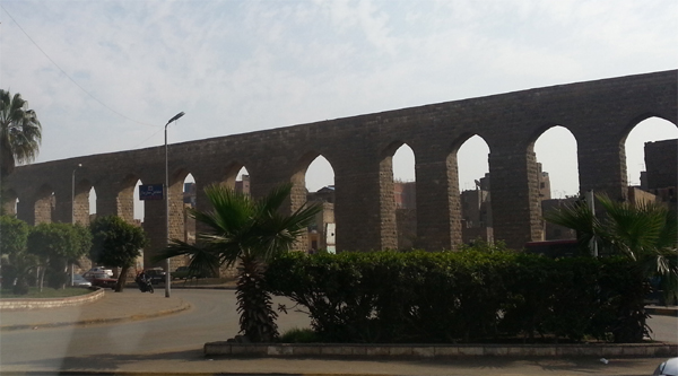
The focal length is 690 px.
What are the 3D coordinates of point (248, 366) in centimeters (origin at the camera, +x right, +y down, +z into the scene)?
(-121, 238, 921)

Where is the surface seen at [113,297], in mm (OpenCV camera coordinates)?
(-7962, 3871, 24375)

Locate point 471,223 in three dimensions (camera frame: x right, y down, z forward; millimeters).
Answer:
(9788, 2582, 50875)

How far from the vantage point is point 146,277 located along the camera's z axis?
106 ft

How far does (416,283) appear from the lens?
9992 mm

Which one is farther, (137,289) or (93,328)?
(137,289)

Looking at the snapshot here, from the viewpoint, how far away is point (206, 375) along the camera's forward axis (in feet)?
28.6

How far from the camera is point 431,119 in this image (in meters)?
28.5

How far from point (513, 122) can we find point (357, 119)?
7.06 metres

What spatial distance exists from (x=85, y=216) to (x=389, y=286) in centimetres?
3467

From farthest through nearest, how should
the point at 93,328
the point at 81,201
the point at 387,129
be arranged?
the point at 81,201 → the point at 387,129 → the point at 93,328

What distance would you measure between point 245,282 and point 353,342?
1.84m

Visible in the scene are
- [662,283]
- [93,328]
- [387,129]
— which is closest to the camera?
[662,283]

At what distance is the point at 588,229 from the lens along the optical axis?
10.5 metres

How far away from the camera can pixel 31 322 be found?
15.2 metres

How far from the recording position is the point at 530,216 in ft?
85.7

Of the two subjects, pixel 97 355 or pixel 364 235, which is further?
pixel 364 235

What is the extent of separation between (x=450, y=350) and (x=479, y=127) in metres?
18.7

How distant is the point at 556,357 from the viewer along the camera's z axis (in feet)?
31.8

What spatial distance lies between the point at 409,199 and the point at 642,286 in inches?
2185

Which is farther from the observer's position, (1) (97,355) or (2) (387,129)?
(2) (387,129)

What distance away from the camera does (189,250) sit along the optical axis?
405 inches

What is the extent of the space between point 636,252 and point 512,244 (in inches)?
656
